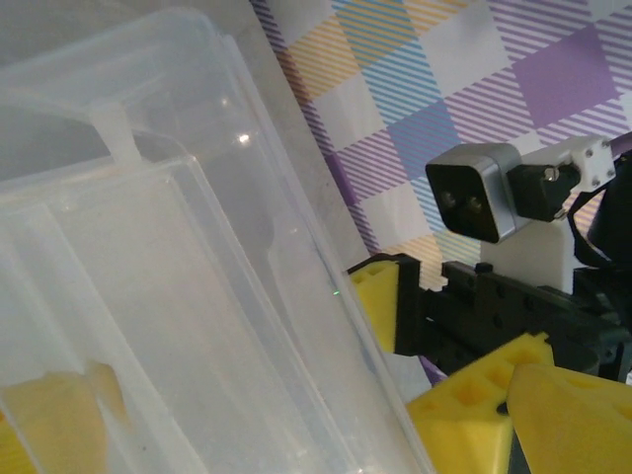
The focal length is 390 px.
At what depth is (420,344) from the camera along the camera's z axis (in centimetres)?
23.7

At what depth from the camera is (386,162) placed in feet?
1.944

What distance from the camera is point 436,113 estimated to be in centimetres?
53.9

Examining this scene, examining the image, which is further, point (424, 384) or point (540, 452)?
point (424, 384)

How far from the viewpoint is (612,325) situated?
0.140m

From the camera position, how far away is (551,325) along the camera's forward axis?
0.150m

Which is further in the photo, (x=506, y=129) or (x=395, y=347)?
(x=506, y=129)

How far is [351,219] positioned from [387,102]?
0.180m

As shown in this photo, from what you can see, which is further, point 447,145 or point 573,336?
point 447,145

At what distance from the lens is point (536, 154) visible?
0.171 metres

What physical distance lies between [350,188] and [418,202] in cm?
11.1

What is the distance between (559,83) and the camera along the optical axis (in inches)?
18.43

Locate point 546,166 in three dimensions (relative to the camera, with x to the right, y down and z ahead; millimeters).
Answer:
(97, -30, 158)

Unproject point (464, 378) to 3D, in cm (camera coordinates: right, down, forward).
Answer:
(5.3, 4.8, 13.3)

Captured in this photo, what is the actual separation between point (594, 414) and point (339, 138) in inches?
22.71

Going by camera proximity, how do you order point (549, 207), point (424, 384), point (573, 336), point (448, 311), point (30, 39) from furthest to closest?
point (424, 384)
point (30, 39)
point (448, 311)
point (549, 207)
point (573, 336)

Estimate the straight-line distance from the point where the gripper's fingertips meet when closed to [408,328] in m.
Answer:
0.155

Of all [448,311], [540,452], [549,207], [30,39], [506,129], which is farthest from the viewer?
[506,129]

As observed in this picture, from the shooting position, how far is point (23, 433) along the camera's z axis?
64 mm

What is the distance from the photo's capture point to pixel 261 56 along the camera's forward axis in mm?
491

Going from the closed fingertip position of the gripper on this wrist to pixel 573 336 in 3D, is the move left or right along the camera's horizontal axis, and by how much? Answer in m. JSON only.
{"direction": "right", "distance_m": 0.094}

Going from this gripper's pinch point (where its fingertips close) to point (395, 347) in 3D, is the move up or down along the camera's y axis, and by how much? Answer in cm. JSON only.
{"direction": "down", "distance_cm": 3.2}

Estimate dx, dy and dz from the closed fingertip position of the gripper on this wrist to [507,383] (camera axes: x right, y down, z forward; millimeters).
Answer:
(64, 12, 33)

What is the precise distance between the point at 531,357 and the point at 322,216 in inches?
14.64

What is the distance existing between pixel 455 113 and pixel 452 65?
0.200 ft

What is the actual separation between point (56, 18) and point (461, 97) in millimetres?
457

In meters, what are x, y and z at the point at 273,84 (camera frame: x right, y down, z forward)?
(-0.048, -0.196, 0.493)
